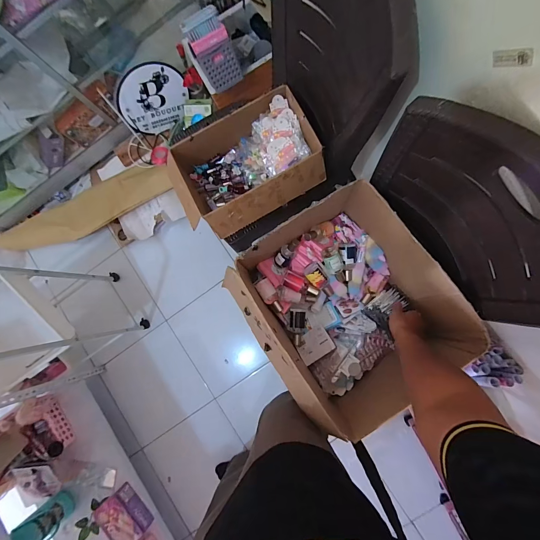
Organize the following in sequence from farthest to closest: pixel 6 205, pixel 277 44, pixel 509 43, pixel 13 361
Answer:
1. pixel 6 205
2. pixel 13 361
3. pixel 277 44
4. pixel 509 43

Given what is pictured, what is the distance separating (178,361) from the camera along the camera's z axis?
1371 millimetres

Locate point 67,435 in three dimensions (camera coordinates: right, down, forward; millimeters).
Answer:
(-749, 610, 1107)

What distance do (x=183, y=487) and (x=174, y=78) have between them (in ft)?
5.447

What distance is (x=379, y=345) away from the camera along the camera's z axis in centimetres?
77.9

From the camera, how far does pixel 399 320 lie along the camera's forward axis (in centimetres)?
64.0

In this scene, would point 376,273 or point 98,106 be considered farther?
point 98,106

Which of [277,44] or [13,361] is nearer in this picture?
[277,44]

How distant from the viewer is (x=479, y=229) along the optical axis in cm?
51.3

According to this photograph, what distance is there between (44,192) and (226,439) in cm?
138.1

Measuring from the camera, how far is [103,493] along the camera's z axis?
1.155 metres

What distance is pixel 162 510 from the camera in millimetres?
1202

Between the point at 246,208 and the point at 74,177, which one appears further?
the point at 74,177

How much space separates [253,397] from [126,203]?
138.0cm

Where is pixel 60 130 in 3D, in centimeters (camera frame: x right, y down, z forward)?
(-82.1, -54.6, 117.2)

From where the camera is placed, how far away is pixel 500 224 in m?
0.476

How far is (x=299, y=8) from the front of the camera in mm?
617

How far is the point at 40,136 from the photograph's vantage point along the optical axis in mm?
1161

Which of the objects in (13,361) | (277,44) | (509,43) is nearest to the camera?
(509,43)

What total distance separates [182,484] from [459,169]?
148.5 cm

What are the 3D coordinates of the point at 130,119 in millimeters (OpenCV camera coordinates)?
(-552, -594, 1185)

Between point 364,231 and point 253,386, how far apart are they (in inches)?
59.57

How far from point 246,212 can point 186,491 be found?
1.217m
